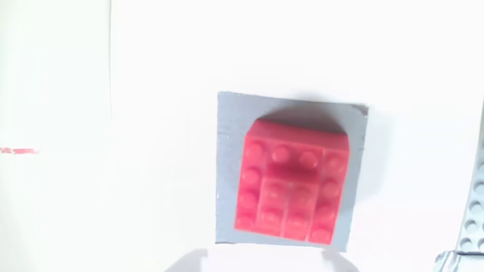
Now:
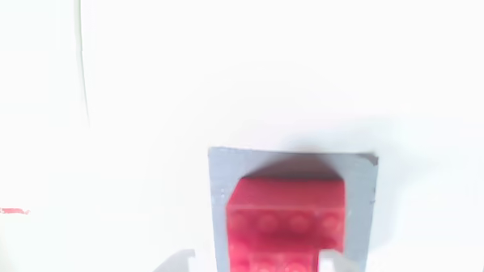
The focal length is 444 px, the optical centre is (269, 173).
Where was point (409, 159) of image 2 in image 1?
[396, 113]
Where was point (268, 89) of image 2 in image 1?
[276, 43]
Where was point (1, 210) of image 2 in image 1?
[12, 150]
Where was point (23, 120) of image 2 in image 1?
[46, 63]
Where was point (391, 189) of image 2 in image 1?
[379, 138]
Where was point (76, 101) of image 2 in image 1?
[101, 46]
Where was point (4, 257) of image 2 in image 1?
[7, 200]
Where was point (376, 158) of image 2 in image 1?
[366, 108]
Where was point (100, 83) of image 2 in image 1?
[126, 31]
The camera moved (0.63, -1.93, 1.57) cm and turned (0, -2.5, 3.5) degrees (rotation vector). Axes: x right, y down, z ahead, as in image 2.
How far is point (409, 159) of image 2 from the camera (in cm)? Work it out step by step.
Same point in image 1: (396, 113)
Lens distortion: too large to triangulate
Depth by eye: about 12.7 cm
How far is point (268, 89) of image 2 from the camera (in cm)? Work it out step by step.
Same point in image 1: (276, 43)
Lens distortion: too large to triangulate
Depth by eye: about 12.6 cm
